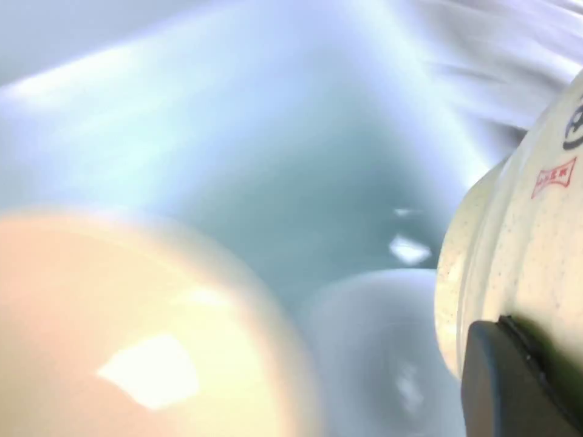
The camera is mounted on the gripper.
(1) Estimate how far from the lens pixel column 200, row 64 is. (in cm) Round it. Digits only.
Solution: 49
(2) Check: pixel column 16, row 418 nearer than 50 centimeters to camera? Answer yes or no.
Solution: yes
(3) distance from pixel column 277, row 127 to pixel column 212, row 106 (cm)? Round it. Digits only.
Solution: 6
